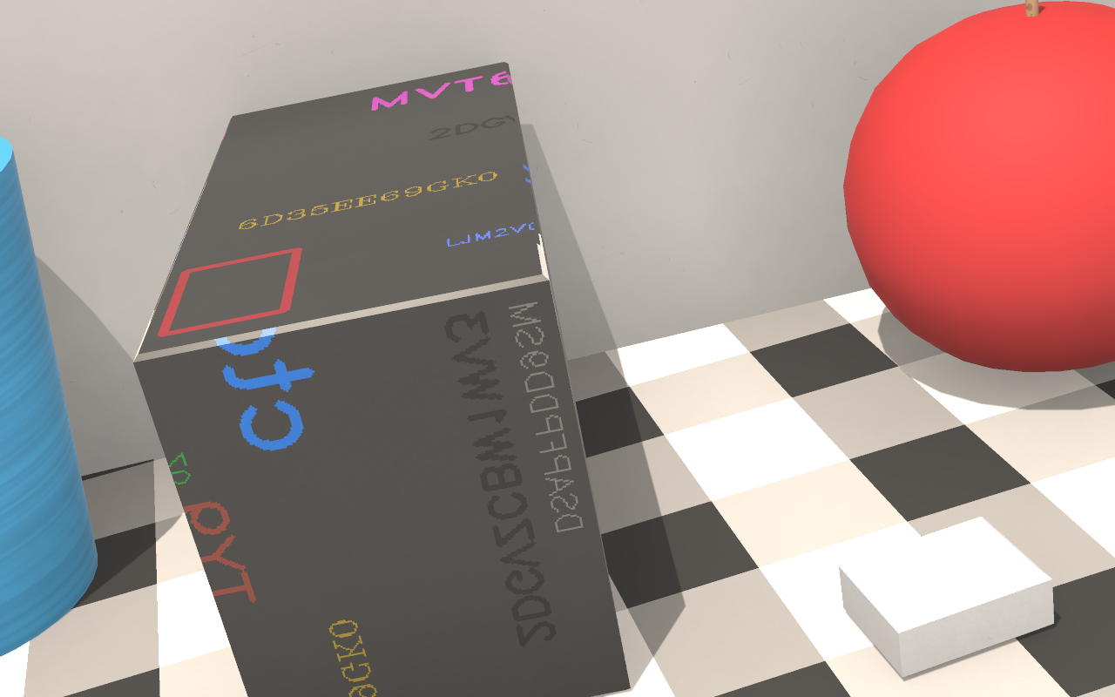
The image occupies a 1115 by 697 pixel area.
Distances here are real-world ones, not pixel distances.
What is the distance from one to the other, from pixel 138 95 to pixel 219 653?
0.406ft

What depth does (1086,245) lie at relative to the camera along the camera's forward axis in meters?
0.283

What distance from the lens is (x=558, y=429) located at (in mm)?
233

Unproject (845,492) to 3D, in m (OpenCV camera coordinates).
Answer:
(0.057, 0.029, 0.299)

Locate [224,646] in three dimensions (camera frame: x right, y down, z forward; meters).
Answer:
(-0.064, 0.057, 0.290)

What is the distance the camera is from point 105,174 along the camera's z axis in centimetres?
33.5

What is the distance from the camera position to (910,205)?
0.976 feet

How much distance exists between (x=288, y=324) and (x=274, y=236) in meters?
0.039

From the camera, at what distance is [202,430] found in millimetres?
228

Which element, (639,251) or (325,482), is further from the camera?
(639,251)

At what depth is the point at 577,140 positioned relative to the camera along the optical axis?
0.349m

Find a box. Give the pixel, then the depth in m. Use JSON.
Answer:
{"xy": [382, 405], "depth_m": 0.229}

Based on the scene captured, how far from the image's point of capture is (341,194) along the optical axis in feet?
0.890

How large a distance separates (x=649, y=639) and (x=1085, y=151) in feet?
0.400

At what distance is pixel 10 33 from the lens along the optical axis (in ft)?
1.046

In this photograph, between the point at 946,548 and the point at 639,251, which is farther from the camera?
the point at 639,251

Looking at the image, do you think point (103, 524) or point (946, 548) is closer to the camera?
point (946, 548)

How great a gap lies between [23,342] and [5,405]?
0.50 inches
